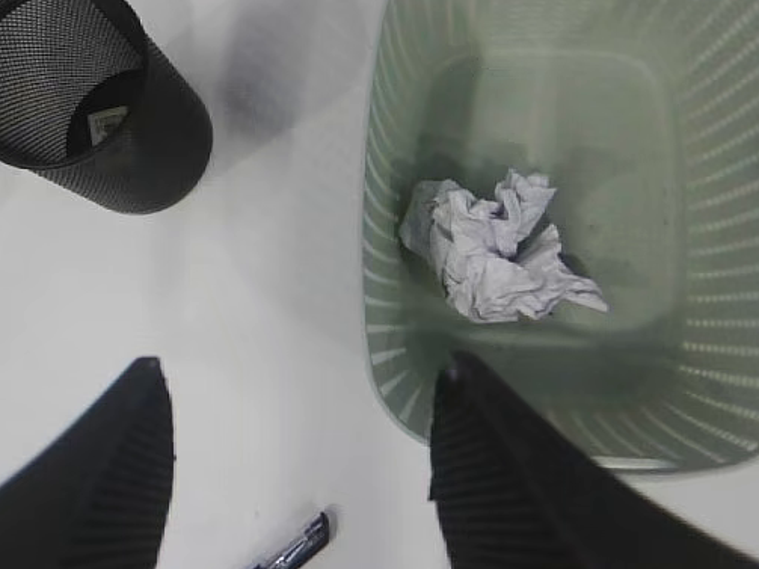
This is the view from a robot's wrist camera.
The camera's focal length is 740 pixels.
Tell me how far the end effector's fingertips are from the basket at x=607, y=61. 30.3 centimetres
